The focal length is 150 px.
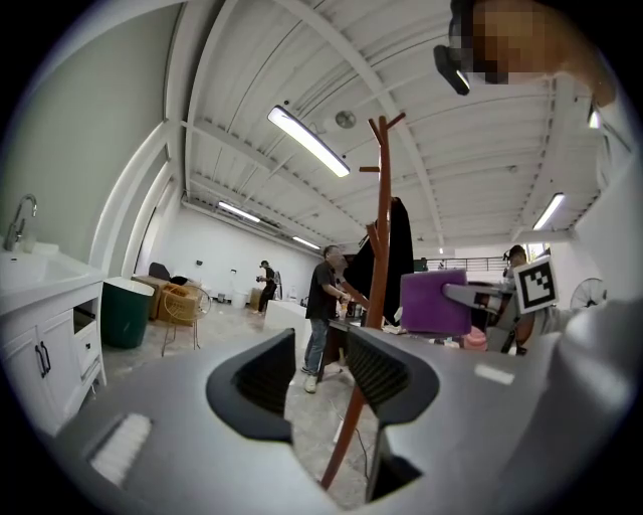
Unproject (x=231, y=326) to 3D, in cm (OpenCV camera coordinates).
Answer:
(-170.0, 127.4, 237.5)

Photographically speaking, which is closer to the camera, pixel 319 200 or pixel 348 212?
pixel 319 200

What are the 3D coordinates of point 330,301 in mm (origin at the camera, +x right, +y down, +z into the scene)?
(55, 493, 1633)

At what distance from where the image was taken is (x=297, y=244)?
4.989 m

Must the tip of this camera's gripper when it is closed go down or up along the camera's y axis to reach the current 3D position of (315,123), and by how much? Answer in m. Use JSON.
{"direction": "up", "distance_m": 1.444}

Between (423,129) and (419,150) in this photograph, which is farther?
(419,150)

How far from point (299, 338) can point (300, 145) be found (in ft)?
9.293

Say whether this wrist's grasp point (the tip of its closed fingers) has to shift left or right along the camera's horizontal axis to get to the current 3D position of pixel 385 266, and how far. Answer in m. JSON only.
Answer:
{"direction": "right", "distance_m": 0.122}

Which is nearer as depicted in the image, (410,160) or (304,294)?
(410,160)

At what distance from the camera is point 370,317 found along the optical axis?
0.979 feet

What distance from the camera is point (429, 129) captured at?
3.888 ft

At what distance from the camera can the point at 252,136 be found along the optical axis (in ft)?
5.525

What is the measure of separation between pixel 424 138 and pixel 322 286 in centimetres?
209.5

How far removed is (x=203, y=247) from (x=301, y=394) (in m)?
4.335

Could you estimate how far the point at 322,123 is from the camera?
1.262 m

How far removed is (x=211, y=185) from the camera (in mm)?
2723

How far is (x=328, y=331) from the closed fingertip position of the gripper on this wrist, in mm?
1585

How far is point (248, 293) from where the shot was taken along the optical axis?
4462 mm

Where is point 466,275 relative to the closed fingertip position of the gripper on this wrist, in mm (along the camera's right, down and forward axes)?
(247, -20, 105)

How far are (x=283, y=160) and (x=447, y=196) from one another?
2.694 m

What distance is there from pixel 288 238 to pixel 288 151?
3066mm

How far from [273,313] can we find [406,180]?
10.957 ft

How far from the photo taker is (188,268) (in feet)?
10.914

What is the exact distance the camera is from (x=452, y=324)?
0.657 ft

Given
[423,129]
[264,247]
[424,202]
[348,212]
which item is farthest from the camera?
[264,247]

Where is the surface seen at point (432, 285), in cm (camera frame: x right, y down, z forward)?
(19.9, 5.3, 24.5)

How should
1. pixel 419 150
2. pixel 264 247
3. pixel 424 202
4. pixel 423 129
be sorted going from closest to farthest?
pixel 423 129
pixel 419 150
pixel 424 202
pixel 264 247
